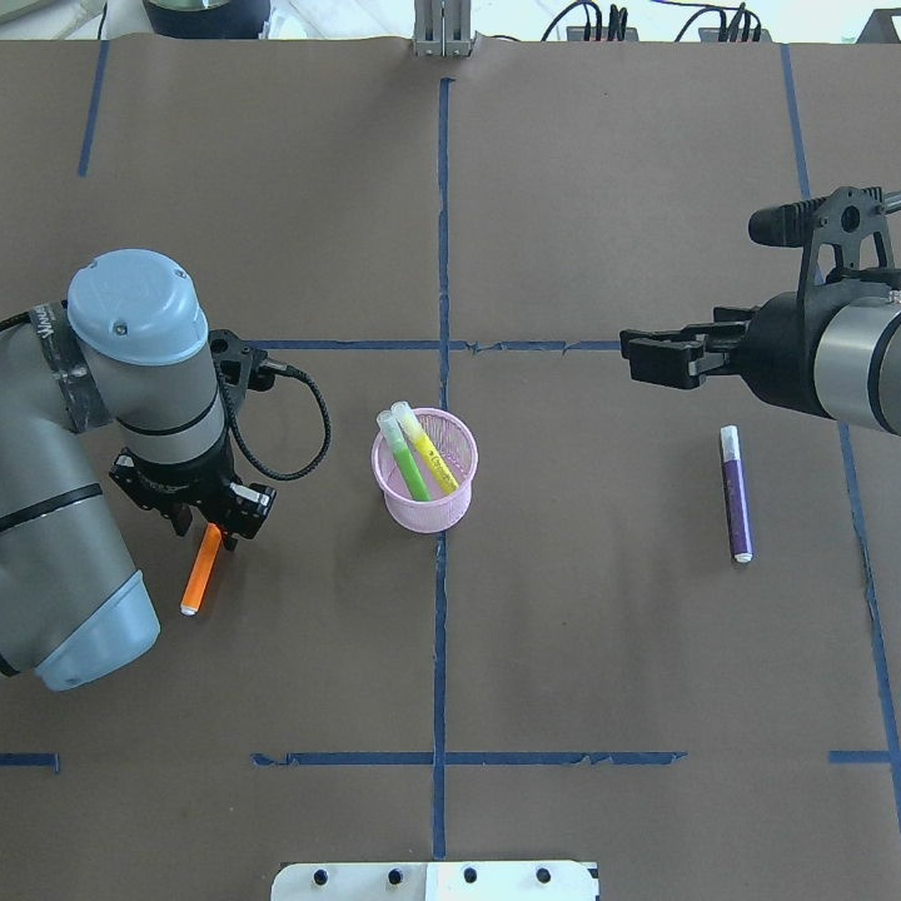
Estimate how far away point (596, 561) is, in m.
0.820
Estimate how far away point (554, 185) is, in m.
0.974
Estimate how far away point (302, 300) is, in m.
0.917
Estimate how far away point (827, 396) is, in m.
0.504
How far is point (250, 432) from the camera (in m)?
0.861
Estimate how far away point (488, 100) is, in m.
1.013
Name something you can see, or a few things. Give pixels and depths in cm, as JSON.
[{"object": "purple highlighter pen", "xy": [737, 501], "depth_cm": 83.3}, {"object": "aluminium frame post", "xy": [443, 29], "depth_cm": 99.2}, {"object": "blue saucepan with lid", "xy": [174, 19], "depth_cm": 110.3}]
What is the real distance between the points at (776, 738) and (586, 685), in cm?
17.0
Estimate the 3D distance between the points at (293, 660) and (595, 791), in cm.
28.7
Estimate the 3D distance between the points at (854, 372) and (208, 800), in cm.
60.6
